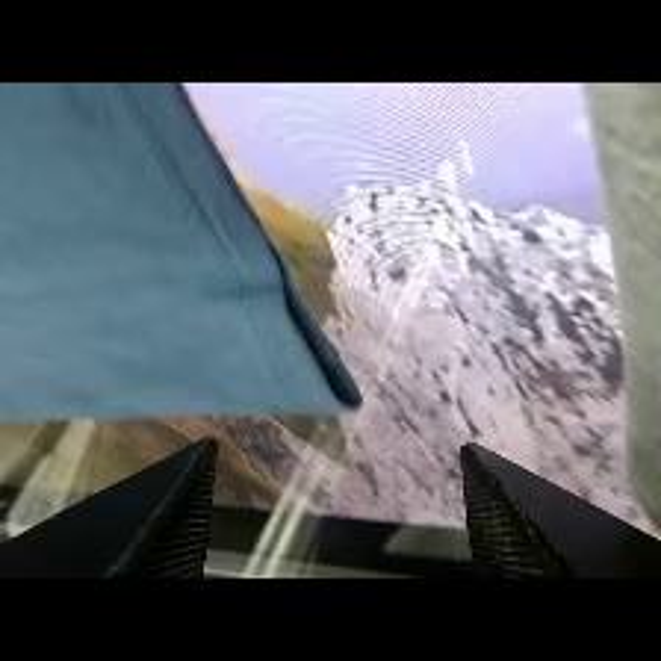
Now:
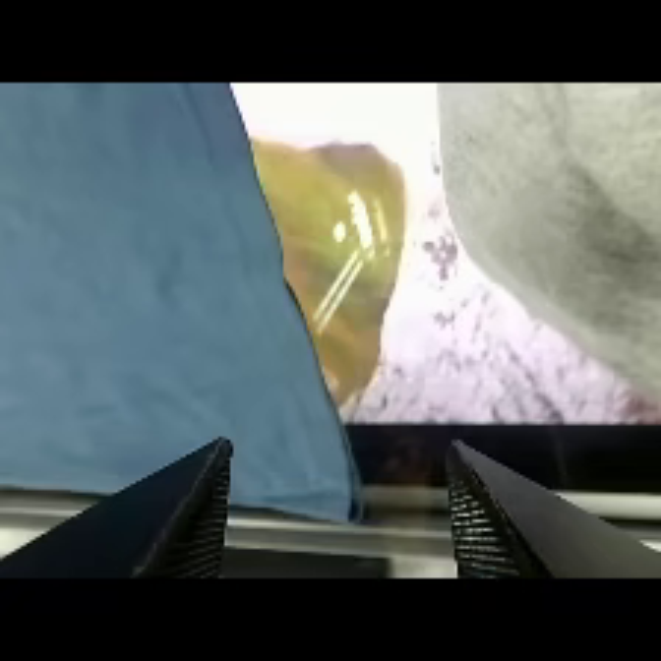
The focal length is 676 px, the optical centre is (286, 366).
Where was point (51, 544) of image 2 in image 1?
on the gripper
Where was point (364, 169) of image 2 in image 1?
moved
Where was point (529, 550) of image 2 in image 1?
on the gripper
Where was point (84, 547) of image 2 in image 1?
on the gripper
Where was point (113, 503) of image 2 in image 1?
on the gripper
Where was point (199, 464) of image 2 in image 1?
on the gripper
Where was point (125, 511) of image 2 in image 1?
on the gripper
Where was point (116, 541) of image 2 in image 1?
on the gripper
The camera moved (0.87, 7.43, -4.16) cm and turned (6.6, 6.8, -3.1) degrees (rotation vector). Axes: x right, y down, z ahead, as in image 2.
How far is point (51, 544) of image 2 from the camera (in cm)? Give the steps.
Same point in image 1: it moves with the camera, so can't triangulate
Depth by eye ~ 11.3 cm
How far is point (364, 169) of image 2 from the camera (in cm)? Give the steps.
Same point in image 1: it moved, so can't triangulate
Depth by eye ~ 23.4 cm
